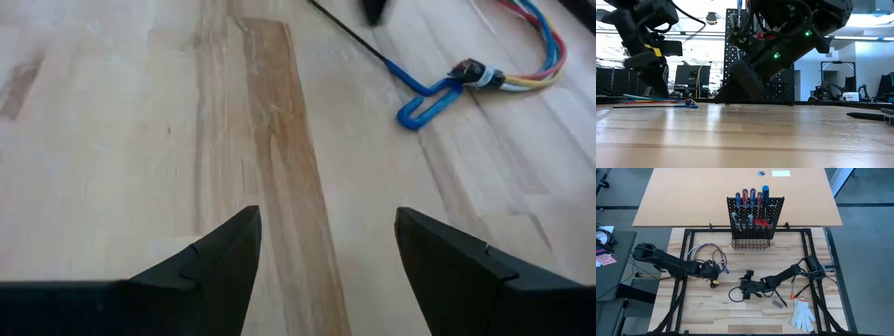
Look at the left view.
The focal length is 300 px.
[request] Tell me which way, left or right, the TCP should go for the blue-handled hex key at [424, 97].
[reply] right
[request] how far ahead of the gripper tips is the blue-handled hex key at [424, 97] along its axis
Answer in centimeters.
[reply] 12.1 centimeters
